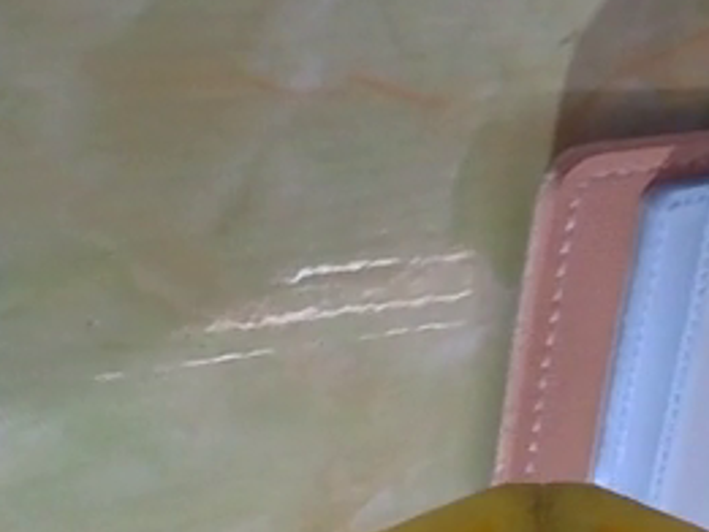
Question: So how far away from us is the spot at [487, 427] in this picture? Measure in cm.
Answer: 13 cm

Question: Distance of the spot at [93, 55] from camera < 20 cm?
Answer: Yes

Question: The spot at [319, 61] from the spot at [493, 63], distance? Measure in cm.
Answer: 2 cm

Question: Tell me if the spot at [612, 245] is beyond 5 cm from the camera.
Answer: Yes

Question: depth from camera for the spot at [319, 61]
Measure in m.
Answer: 0.10 m

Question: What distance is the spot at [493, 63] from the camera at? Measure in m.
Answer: 0.11 m

